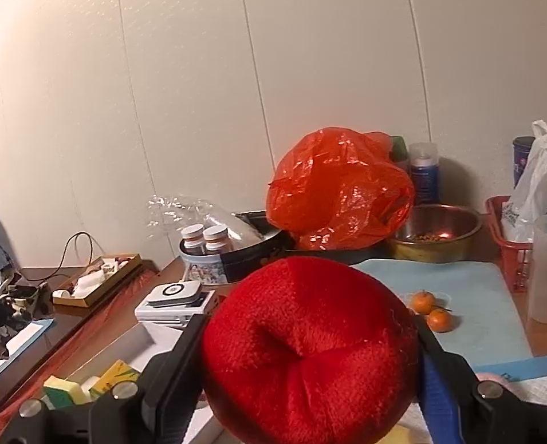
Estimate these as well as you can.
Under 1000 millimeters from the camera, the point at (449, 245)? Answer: Yes
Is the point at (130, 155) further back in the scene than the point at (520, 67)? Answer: Yes
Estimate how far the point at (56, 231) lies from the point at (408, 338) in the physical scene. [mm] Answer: The distance is about 1506 millimeters.
